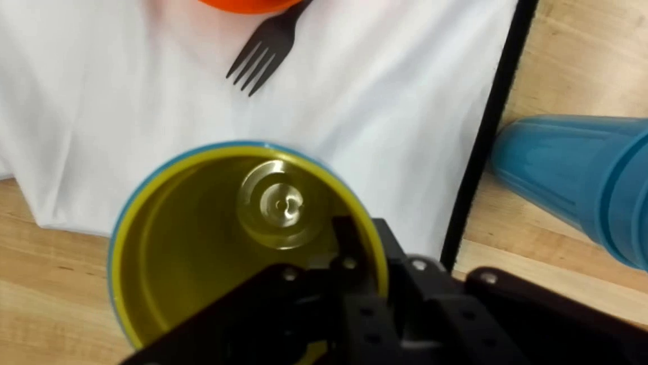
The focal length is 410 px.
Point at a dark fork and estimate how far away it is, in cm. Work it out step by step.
Location: (268, 45)
Opposite edges: (256, 30), (287, 53)
Span in pixels = sqrt((287 - 256)**2 + (53 - 30)**2) = 39 px
Real span ~ 2.5 cm
Distance from the camera = focal length * real span / span in pixels = 410 * 2.5 / 39 = 26.3 cm
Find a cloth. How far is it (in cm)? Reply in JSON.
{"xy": [98, 93], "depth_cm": 27.5}
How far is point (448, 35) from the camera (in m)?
0.28
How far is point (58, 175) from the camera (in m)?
0.27
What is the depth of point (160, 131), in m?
0.28
